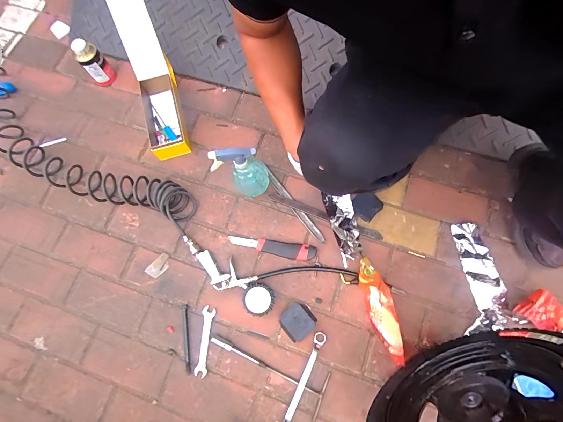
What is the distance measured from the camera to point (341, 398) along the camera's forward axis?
58.6 centimetres

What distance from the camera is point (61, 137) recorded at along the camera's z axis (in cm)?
76.0

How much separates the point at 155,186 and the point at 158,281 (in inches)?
8.91

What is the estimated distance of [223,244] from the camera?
0.68 meters

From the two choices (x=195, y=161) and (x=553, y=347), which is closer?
(x=553, y=347)

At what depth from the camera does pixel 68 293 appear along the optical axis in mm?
655

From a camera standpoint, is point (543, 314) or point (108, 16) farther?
point (108, 16)

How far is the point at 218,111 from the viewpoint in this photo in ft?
2.56

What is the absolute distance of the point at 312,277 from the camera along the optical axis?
25.55 inches

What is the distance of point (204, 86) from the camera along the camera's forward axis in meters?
0.80

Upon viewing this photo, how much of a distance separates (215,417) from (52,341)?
42.5cm

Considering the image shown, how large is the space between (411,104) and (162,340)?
2.188ft

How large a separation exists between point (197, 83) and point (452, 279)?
84.4cm

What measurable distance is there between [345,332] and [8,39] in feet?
4.31

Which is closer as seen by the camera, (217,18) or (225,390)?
(225,390)

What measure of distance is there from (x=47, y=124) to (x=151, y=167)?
1.203 feet

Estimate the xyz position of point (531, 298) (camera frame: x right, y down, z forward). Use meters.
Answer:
(0.525, 0.185, 0.594)

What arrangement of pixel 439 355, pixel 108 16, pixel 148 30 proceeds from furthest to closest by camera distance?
pixel 108 16 > pixel 148 30 > pixel 439 355

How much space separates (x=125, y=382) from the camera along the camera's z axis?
605 millimetres

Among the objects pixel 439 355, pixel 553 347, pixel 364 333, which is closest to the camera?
pixel 553 347

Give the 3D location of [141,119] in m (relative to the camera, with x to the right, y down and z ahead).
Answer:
(-0.402, -0.262, 0.782)

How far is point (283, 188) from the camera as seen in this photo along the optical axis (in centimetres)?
70.8

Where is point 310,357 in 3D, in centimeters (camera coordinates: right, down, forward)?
(6.2, 31.7, 59.5)
